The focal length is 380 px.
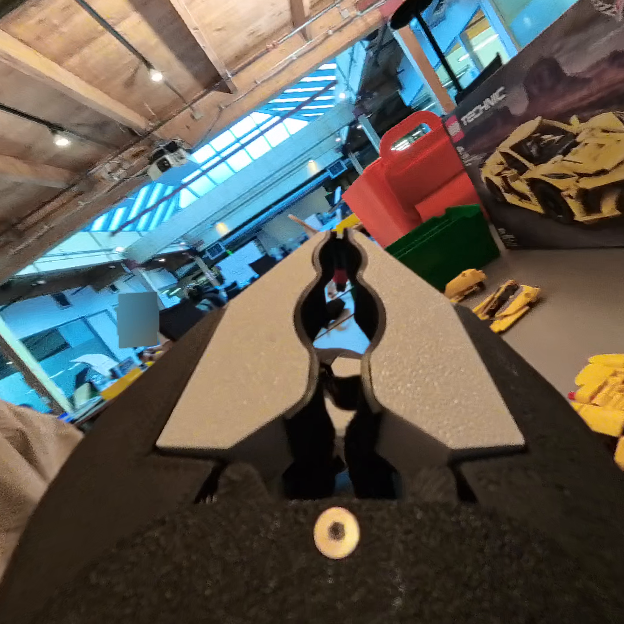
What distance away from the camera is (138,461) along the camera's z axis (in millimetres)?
68

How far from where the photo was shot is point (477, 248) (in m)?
0.65

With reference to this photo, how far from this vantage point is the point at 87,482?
66 mm

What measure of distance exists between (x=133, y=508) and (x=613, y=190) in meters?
0.51

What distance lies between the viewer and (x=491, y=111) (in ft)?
1.56

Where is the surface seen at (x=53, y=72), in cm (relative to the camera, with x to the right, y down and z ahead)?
(-219.2, -208.2, 323.3)

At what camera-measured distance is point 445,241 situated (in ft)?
2.10

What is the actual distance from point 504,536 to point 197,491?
0.04 m

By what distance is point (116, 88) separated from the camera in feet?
13.57

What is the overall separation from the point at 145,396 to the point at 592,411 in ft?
0.68

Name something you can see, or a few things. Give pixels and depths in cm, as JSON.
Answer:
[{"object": "red container", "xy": [409, 180], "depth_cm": 82.5}, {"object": "dark box", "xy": [599, 156], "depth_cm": 36.8}, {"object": "green bin", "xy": [443, 253], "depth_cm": 64.7}]

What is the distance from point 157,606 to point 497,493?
0.05 meters

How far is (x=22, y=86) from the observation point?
3415 millimetres

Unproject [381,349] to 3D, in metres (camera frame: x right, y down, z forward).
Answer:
(0.016, 0.008, 0.083)

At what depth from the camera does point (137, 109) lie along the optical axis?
4675 millimetres
